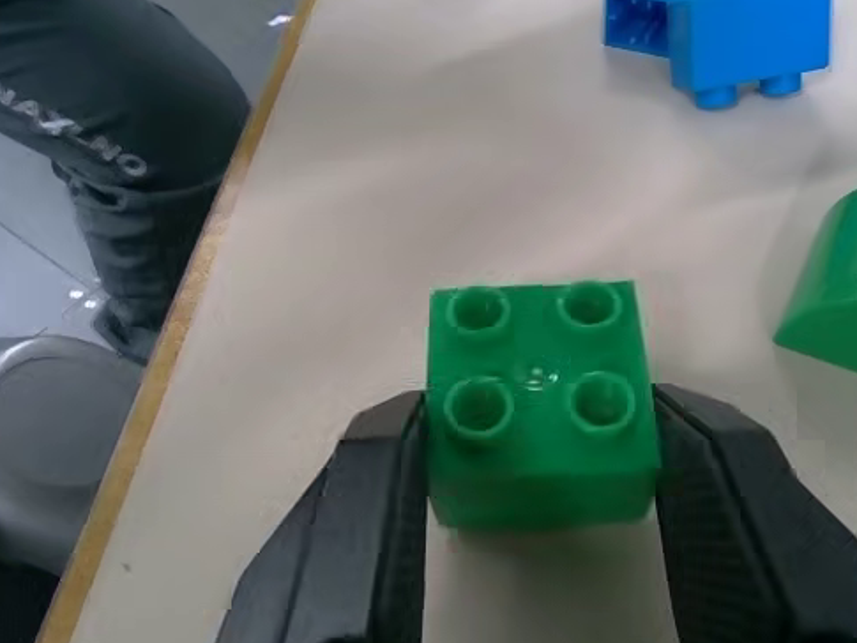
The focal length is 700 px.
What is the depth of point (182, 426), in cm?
12.1
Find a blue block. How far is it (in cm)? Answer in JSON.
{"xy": [764, 36], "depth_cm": 14.9}
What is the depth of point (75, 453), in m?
0.27
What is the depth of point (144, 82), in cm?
48.3
